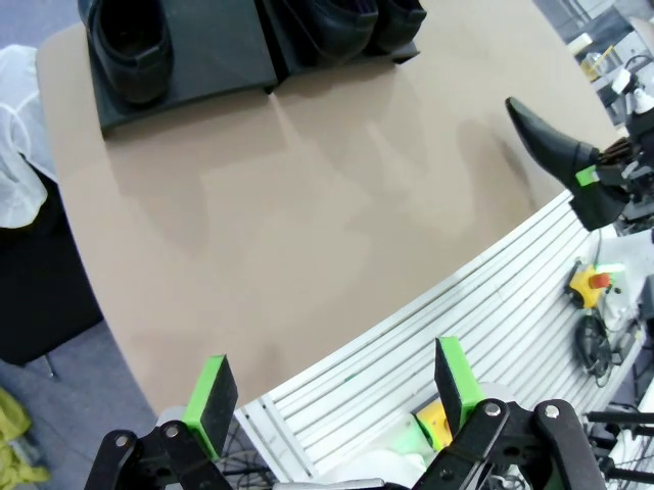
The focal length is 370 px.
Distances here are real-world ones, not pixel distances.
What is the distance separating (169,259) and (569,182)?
1.915 ft

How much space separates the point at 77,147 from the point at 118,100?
9.7 cm

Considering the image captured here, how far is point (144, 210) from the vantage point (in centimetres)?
39.2

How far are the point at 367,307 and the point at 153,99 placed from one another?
0.351 meters

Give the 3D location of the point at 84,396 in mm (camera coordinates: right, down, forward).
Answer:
(-870, 516, 1038)

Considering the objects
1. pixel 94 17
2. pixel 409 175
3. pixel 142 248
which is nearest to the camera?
pixel 94 17

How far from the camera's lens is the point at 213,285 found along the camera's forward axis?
1.317 ft

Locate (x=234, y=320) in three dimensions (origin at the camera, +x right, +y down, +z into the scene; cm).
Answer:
(-10.6, 7.7, 40.1)

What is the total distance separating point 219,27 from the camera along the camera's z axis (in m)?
0.374

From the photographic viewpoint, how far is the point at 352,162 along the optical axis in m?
0.485

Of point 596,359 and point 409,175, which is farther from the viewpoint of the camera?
point 596,359

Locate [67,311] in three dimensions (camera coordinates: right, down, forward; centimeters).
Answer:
(-64.2, 14.9, 74.2)

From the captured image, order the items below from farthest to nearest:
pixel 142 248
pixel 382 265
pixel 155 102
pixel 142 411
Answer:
pixel 142 411 > pixel 382 265 > pixel 142 248 > pixel 155 102

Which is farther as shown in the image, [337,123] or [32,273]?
[32,273]

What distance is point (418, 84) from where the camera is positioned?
55.3 cm

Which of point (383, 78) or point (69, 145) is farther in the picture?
point (383, 78)

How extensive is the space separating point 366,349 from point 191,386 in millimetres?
301

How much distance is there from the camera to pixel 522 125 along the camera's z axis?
0.521 meters

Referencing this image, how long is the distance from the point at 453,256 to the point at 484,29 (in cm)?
54.1

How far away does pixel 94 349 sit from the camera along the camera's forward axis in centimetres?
108.5

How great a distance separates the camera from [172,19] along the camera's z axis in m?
0.351

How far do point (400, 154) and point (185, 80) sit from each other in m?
0.306

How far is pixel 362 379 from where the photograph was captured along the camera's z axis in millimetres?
573
